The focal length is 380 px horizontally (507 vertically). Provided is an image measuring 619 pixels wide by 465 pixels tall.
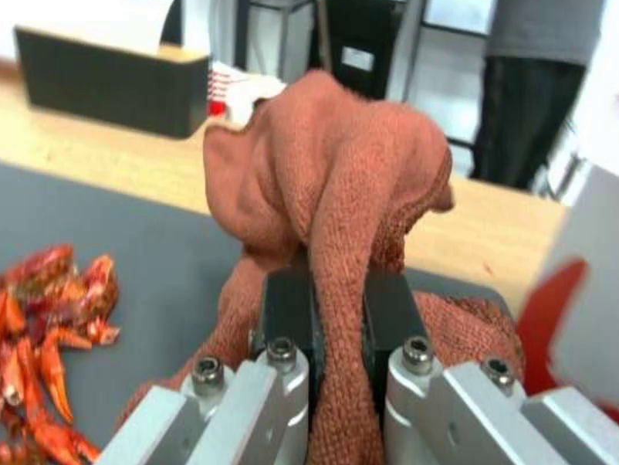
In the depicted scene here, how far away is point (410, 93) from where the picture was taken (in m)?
2.422

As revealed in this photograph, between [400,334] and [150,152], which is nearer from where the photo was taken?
[400,334]

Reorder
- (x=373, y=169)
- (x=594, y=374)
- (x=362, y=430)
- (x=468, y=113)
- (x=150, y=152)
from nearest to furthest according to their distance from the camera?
(x=362, y=430)
(x=373, y=169)
(x=594, y=374)
(x=150, y=152)
(x=468, y=113)

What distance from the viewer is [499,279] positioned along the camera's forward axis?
1.300 feet

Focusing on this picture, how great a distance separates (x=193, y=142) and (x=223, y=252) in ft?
0.743

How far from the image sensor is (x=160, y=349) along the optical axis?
0.253 m

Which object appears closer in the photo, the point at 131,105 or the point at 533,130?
the point at 131,105

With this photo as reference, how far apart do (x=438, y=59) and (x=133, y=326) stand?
7.799 ft

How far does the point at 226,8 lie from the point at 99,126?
581mm

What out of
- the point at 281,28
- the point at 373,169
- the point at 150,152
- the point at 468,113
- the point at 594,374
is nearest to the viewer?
the point at 373,169

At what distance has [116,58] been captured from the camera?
48.3cm

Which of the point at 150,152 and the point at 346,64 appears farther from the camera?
the point at 346,64

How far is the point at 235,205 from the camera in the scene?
166 millimetres

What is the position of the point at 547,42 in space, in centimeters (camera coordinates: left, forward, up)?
(-64.4, 105.3, 38.6)

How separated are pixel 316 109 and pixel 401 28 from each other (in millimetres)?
2368

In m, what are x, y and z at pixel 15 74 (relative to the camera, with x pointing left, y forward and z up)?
(0.459, 0.572, 0.184)

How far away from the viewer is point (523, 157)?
3.863 ft

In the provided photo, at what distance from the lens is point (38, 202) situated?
0.355 m

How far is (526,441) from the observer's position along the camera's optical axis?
0.203 ft

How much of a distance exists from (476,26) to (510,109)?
122.3 cm

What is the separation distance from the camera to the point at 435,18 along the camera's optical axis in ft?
7.115

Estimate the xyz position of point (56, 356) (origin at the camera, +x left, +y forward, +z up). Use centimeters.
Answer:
(15.0, 21.4, -5.5)

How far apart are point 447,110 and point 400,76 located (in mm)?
338
